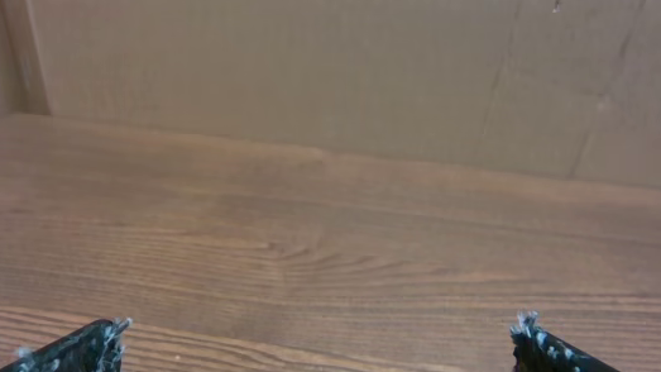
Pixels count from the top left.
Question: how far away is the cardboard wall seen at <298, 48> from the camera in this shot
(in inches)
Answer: About 22.5 in.

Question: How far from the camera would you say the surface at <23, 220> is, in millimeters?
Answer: Maybe 403 mm.

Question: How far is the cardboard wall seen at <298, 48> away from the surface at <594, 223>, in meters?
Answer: It comes to 0.436 m.

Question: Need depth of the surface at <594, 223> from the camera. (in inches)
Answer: It's about 19.4 in away.

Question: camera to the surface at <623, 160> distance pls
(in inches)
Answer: About 23.3 in.

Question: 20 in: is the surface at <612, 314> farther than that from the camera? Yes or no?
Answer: no

